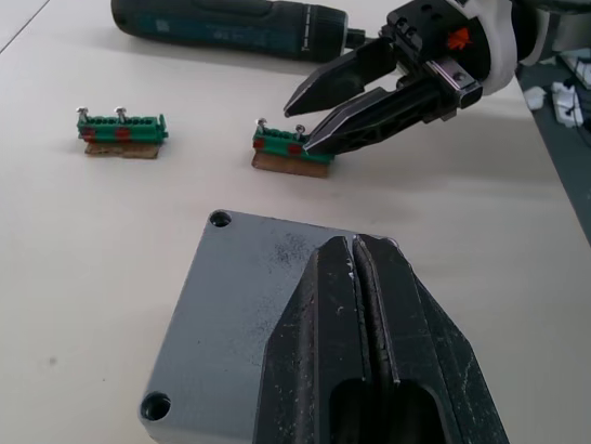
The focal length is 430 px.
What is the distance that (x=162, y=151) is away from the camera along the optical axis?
26.1 cm

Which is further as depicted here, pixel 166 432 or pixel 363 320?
pixel 166 432

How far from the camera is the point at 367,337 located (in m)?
0.066

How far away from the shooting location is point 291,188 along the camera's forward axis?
0.245m

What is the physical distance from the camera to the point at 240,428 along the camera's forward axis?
0.381 ft

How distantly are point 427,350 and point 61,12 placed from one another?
1.365 ft

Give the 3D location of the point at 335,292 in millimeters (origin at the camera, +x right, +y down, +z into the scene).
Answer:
(7, 12, 70)

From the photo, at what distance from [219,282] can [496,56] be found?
0.563 feet

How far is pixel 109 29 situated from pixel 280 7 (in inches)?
5.58

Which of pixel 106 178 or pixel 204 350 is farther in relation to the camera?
pixel 106 178

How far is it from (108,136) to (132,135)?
1.4 cm

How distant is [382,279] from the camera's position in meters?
0.072

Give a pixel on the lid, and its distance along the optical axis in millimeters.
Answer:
(247,313), 136 millimeters

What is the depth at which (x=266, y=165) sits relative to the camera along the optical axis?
0.255 m

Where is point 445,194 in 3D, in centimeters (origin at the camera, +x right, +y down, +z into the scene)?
(8.9, -1.6, 24.9)

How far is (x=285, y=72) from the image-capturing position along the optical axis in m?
0.314

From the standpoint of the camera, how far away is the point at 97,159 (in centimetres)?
25.4

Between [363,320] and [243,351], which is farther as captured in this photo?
[243,351]
